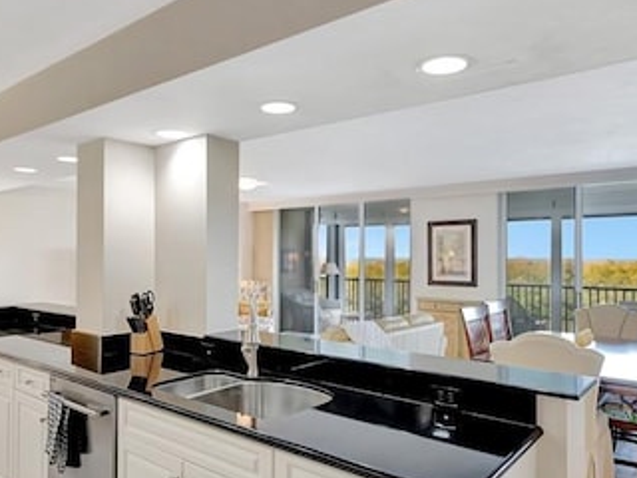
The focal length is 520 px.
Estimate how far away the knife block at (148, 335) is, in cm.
284.8
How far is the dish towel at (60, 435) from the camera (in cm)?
235.9
